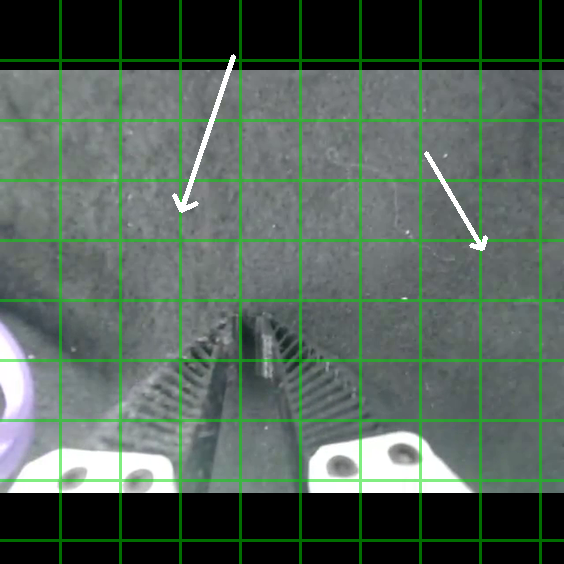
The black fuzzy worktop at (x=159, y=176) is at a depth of 13 centimeters.
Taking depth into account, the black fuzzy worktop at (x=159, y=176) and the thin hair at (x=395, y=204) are 8 centimeters apart.
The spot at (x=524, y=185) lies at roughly 13 centimeters from the camera.
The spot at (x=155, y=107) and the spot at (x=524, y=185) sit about 12 centimeters from each other.
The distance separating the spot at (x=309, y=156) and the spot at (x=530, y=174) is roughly 7 centimeters.
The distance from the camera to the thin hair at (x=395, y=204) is 13 centimeters.
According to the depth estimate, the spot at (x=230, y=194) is 13 centimeters from the camera.
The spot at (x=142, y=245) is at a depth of 13 centimeters.
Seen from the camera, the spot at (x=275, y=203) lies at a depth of 13 centimeters.
